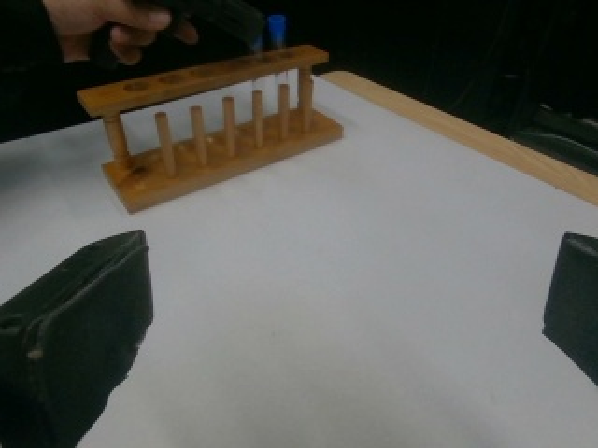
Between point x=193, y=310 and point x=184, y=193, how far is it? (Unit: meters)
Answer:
0.13 m
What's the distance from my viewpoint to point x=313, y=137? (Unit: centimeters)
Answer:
43 cm
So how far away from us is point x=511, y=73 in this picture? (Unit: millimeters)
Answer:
1450 mm
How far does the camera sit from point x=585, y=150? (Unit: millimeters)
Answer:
1688 mm
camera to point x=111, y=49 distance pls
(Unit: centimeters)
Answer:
34 cm
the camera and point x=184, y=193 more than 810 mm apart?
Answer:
Nope
